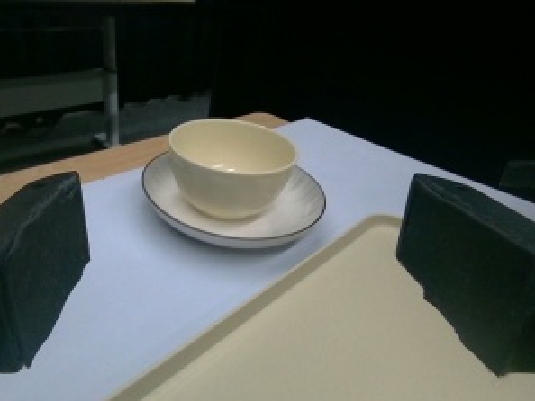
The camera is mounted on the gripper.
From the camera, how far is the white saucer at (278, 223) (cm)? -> 38.2 cm
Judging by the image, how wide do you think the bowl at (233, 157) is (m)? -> 0.105 m
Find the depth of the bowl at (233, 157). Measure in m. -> 0.423 m
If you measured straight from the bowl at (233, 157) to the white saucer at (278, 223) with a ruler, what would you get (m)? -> 0.092 m
